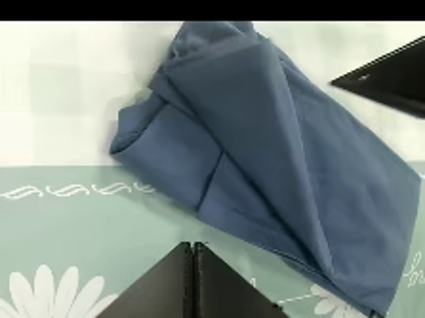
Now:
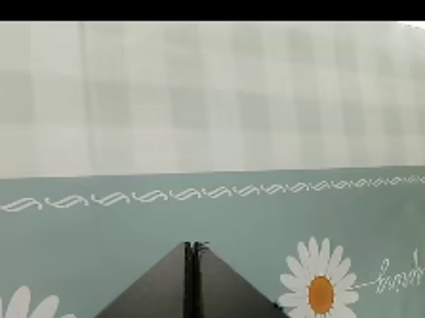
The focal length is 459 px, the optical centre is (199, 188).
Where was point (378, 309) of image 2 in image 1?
[410, 302]
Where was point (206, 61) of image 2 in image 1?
hidden
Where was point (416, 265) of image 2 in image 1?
out of view
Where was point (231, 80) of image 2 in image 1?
hidden
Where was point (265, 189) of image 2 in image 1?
hidden
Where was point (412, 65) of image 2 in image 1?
out of view
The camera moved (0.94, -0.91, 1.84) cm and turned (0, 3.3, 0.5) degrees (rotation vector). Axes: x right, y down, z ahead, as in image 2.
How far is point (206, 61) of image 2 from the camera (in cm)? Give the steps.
In image 1: hidden, so can't triangulate
Estimated depth ≈ 42.2 cm
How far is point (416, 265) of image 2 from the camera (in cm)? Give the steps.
In image 1: out of view, so can't triangulate
Estimated depth ≈ 57.9 cm
